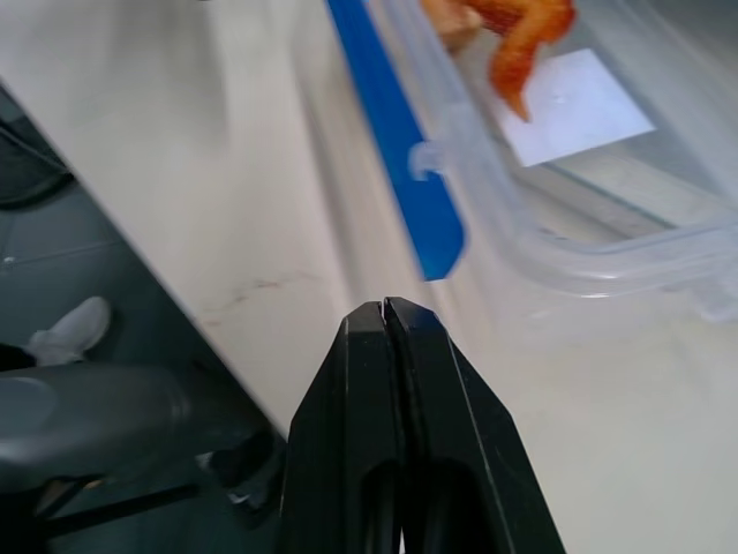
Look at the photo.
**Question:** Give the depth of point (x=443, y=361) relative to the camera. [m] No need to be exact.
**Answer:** About 0.07 metres

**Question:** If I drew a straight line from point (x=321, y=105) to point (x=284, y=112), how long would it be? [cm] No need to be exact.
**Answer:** About 2 centimetres

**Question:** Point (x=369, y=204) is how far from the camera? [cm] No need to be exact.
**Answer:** About 21 centimetres

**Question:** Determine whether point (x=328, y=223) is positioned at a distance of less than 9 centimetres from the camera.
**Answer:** No

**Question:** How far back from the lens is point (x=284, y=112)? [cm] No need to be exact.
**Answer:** About 24 centimetres

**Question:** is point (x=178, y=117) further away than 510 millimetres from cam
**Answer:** No

